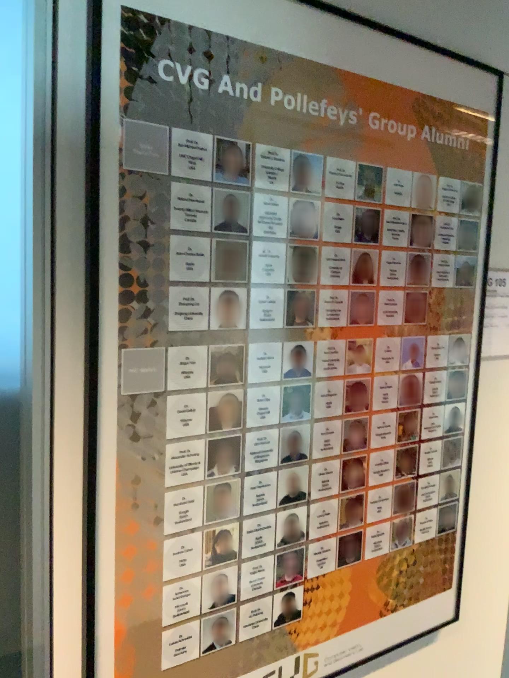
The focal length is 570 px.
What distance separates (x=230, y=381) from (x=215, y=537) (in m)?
0.27

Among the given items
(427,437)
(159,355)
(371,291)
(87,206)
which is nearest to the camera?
(87,206)

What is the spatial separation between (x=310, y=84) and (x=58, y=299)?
1.87 feet

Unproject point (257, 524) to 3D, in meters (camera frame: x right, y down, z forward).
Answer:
(0.01, 0.35, 1.03)

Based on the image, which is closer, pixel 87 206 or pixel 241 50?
pixel 87 206

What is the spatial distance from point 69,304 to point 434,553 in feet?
3.35

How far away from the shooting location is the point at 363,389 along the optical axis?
1.14 meters

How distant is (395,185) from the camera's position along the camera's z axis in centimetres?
113

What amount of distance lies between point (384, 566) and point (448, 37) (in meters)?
1.14

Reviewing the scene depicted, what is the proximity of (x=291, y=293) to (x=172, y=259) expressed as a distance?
24 centimetres

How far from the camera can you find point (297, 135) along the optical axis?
99 centimetres

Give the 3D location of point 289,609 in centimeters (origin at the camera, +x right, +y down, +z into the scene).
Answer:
(7, 54, 110)

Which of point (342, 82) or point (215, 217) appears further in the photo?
point (342, 82)

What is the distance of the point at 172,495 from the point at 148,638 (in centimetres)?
24

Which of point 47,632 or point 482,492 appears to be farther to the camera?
point 482,492

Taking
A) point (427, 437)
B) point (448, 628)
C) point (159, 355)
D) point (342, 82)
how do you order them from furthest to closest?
point (448, 628) → point (427, 437) → point (342, 82) → point (159, 355)

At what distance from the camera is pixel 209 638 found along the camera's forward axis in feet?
3.29

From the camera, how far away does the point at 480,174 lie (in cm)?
127

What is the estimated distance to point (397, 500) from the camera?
123 cm

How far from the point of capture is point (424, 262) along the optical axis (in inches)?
47.2

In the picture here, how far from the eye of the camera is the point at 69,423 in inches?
33.5

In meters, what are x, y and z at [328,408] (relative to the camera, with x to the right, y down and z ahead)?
(0.15, 0.15, 1.10)

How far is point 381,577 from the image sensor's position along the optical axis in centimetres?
123
